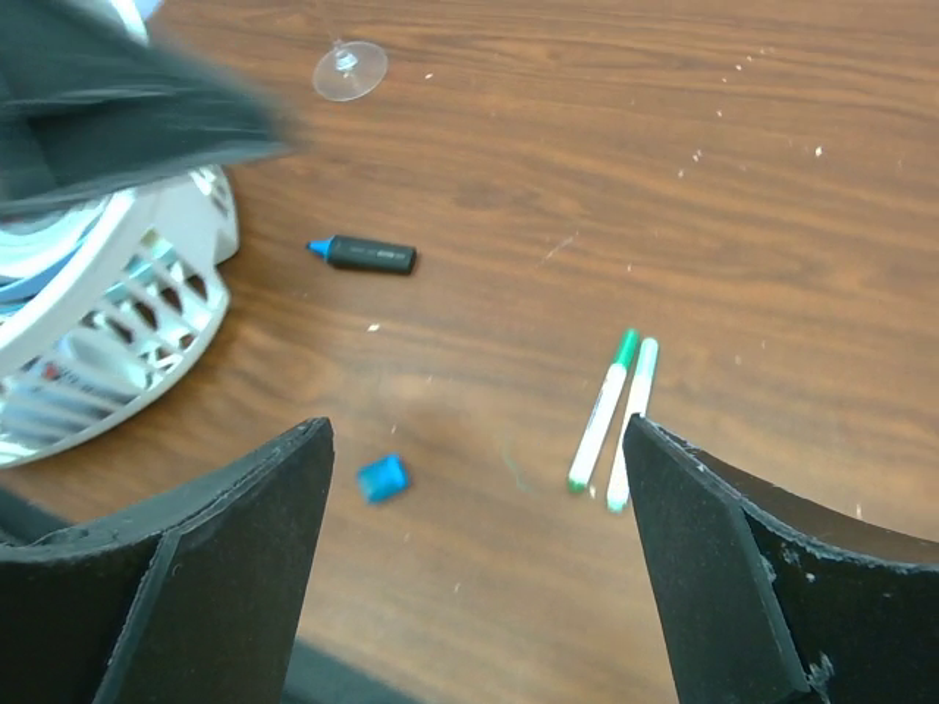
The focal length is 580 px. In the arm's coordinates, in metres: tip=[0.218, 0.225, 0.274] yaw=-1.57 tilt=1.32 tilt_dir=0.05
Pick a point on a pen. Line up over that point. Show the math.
Pen: pixel (602, 417)
Going straight down, the gripper lands at: (552, 552)
Error right in the image ≈ 0.040 m
Error up in the image ≈ 0.089 m
Image right, in the arm's axes = (cos(yaw), sin(yaw)) = (cos(-1.57), sin(-1.57)) = (0.001, -1.000)
Image up, in the arm's axes = (-sin(yaw), cos(yaw)) = (1.000, 0.001)
Move = error right · image right + error up · image up = 0.040 · (0.001, -1.000) + 0.089 · (1.000, 0.001) = (0.089, -0.040) m
New position = tip + move = (0.218, 0.225) + (0.089, -0.040) = (0.307, 0.185) m
Length of the move = √(0.089² + (-0.040)²) = 0.098 m
Lined up to begin with (within 0.02 m)? 0.098 ≥ 0.02, so no
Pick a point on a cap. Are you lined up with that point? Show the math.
Cap: pixel (383, 477)
Going straight down, the gripper lands at: (552, 552)
Error right in the image ≈ -0.114 m
Error up in the image ≈ 0.052 m
Image right, in the arm's axes = (cos(yaw), sin(yaw)) = (cos(-1.57), sin(-1.57)) = (0.001, -1.000)
Image up, in the arm's axes = (-sin(yaw), cos(yaw)) = (1.000, 0.001)
Move = error right · image right + error up · image up = -0.114 · (0.001, -1.000) + 0.052 · (1.000, 0.001) = (0.052, 0.114) m
New position = tip + move = (0.218, 0.225) + (0.052, 0.114) = (0.270, 0.339) m
Length of the move = √(0.052² + 0.114²) = 0.125 m
Lined up (within 0.02 m)? 0.125 ≥ 0.02, so no
